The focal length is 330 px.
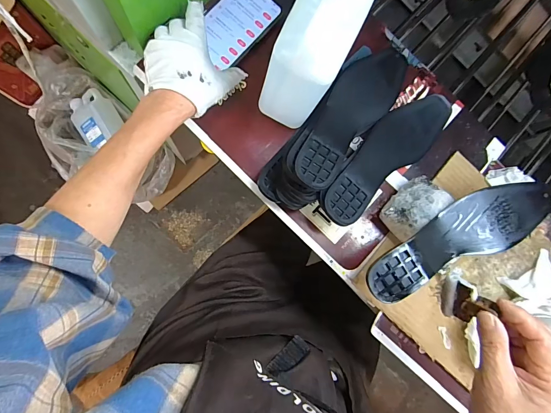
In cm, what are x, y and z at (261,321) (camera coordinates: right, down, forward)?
(-1.9, 15.9, 45.4)

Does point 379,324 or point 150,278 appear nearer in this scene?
point 379,324

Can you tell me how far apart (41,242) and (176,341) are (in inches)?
9.37

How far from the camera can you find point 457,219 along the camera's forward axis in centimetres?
40.3

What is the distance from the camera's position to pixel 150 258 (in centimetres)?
118.1

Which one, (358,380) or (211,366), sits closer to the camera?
(211,366)

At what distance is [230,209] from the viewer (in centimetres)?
121.3

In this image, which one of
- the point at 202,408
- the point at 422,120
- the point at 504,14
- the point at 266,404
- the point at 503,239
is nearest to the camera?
the point at 202,408

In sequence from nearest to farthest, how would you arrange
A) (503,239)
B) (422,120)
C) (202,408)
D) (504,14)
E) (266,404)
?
(202,408) → (266,404) → (503,239) → (422,120) → (504,14)

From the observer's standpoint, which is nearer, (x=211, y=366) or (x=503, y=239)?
(x=211, y=366)

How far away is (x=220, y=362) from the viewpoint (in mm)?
267

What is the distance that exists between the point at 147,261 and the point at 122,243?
109 mm

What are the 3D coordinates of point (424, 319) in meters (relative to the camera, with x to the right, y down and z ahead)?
(0.208, 0.157, 0.457)

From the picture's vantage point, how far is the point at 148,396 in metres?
0.20

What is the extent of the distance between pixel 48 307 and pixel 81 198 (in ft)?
0.41

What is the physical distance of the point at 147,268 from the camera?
1.18 meters

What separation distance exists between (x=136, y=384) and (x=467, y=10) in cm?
62.4

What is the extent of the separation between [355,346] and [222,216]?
0.76 meters

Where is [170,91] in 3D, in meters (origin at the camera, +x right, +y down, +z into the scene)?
(-0.117, -0.128, 0.366)

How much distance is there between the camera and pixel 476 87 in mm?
1204

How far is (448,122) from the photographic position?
502 mm

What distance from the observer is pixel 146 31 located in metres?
0.41

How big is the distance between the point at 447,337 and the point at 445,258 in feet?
0.44
